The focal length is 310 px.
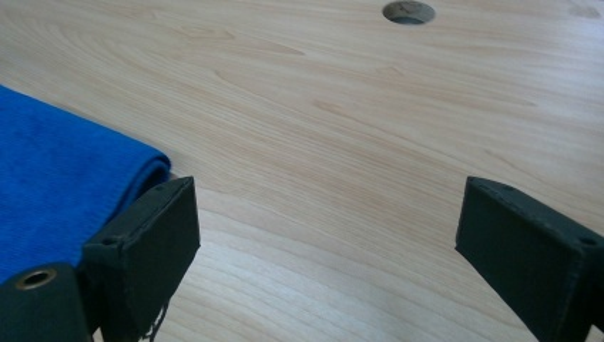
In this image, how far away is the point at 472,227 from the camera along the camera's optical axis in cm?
8.7

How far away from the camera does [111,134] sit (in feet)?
0.593

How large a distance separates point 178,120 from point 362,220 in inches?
5.80

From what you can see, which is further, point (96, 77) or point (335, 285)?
point (96, 77)

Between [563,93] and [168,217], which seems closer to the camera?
[168,217]

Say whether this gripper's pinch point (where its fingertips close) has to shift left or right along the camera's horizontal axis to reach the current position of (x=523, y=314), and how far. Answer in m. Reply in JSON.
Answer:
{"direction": "right", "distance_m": 0.042}

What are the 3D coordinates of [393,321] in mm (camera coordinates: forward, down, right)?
(136, 66, 41)

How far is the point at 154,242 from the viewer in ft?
0.231

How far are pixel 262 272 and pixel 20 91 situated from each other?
26.2 cm

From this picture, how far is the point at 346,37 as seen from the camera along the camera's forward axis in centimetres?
27.5

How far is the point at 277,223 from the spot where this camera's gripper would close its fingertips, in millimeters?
63

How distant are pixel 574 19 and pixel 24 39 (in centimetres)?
51.8

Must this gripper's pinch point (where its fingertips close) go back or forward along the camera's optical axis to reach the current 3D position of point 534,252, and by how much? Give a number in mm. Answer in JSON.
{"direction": "back", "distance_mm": 45}

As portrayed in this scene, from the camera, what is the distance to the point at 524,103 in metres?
0.214

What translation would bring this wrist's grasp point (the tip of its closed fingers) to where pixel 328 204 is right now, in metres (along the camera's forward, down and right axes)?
(0.062, 0.010, 0.007)

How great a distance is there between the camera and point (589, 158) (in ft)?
0.602

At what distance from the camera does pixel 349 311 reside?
14.0cm

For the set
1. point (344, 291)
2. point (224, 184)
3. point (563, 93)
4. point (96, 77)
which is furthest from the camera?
point (96, 77)

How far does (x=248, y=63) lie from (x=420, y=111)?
14.4cm

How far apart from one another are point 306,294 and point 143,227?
9.8cm

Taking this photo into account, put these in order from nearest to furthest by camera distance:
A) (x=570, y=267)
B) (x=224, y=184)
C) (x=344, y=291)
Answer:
(x=570, y=267) → (x=344, y=291) → (x=224, y=184)

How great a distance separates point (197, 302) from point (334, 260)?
0.225 ft

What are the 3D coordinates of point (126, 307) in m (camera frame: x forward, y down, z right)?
(0.062, 0.027, -0.035)

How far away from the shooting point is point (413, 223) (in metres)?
0.164

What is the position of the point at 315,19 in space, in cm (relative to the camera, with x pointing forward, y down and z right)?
(29.8, -14.8, 1.4)

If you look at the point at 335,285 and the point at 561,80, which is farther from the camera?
the point at 561,80

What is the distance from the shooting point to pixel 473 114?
0.689ft
